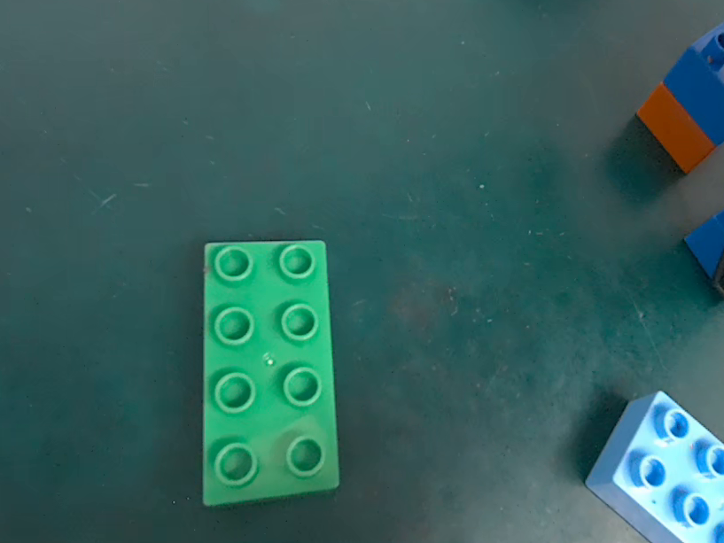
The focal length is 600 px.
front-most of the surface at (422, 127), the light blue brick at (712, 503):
the light blue brick at (712, 503)
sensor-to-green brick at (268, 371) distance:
16 cm
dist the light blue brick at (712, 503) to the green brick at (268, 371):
13 cm
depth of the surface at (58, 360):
17 cm
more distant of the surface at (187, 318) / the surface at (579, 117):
the surface at (579, 117)
